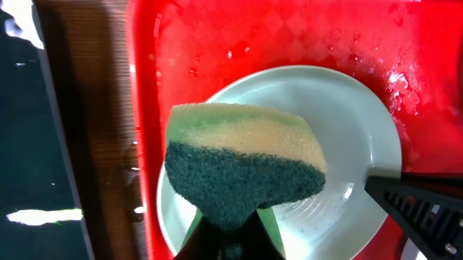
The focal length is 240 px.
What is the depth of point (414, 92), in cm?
18.8
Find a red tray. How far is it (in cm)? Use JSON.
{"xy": [203, 42], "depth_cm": 15.0}
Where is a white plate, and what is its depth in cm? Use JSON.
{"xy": [330, 223], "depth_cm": 20.7}
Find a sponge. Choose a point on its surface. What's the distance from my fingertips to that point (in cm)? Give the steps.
Where the fingertips would meet: at (229, 213), depth ~ 9.5 cm
Sponge: at (247, 162), depth ~ 7.1 cm
Ahead = object depth - fingertip depth = 7.1 - 9.5 = -2.4 cm
Right of the fingertips ~ 0.5 cm
Down from the fingertips ~ -2.4 cm
Straight-line distance = sqrt(ahead**2 + right**2 + down**2) = sqrt((-2.4)**2 + 0.5**2 + (-2.4)**2) = 3.4 cm
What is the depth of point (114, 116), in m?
0.155
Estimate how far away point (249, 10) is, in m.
0.149
